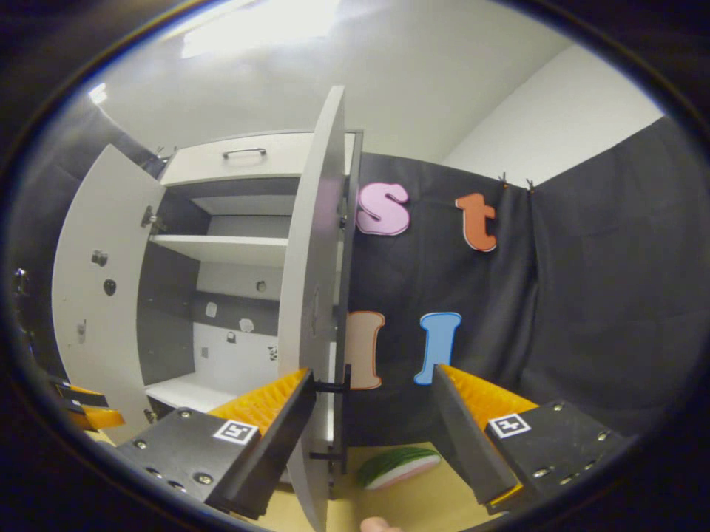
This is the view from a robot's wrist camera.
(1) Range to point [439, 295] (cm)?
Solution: 80.7 centimeters.
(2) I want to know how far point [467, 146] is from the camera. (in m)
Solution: 1.654 meters from the camera.
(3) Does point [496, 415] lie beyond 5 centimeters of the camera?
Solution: yes
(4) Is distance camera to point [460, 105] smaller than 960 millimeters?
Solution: no
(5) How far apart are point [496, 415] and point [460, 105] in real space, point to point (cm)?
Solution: Best guess: 210.6 centimeters.
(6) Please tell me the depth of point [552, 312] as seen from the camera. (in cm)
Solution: It's about 69.0 centimeters away.
